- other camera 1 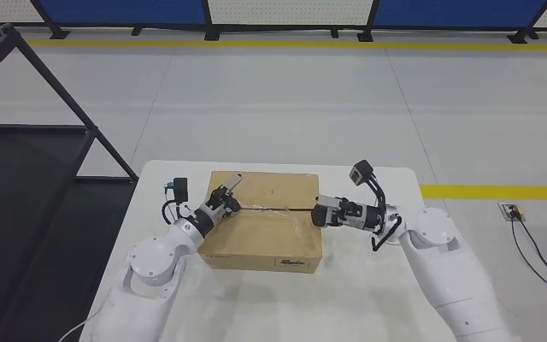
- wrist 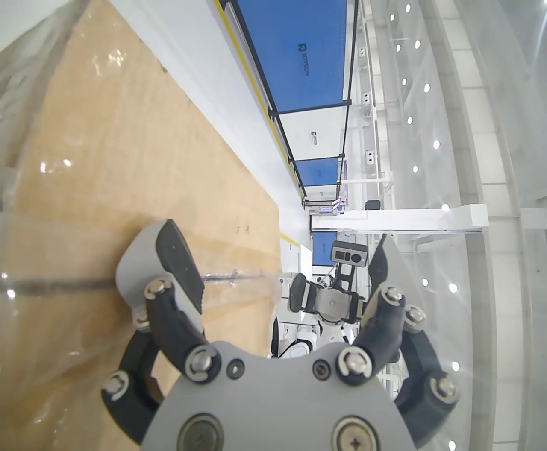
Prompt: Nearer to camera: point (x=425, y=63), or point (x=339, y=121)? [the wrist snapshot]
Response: Point (x=339, y=121)

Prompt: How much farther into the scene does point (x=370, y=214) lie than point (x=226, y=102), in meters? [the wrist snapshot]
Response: 5.96 m

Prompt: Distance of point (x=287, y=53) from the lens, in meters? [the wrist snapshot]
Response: 2.13 m

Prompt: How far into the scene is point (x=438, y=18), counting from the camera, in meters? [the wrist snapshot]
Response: 6.63 m

